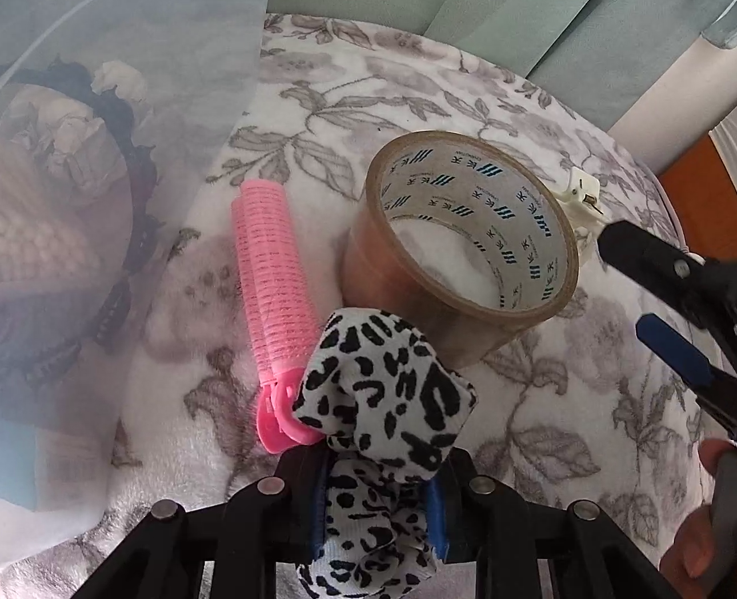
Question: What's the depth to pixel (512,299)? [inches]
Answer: 6.1

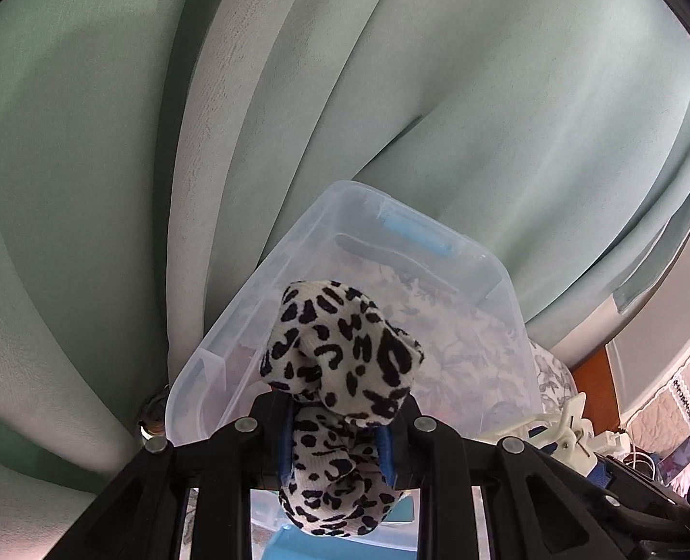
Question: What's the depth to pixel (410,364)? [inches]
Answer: 2.8

